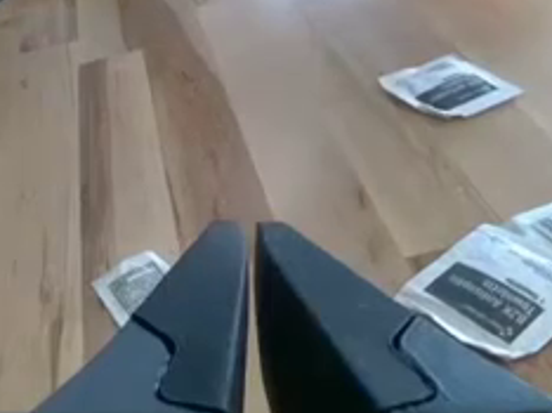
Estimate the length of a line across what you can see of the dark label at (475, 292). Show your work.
True span: about 3.3 cm
Edges: (444, 273), (524, 324)
Apparent span = sqrt((524 - 444)^2 + (324 - 273)^2) = 95 px
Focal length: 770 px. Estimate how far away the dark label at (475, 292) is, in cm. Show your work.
Depth = focal length * true span / apparent span = 770 * 3.3 / 95 = 26.7 cm
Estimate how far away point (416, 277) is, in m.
0.29
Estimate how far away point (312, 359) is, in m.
0.07
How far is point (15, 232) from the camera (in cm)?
36.8
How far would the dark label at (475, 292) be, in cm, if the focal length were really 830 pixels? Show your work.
Depth = focal length * true span / apparent span = 830 * 3.3 / 95 = 28.8 cm
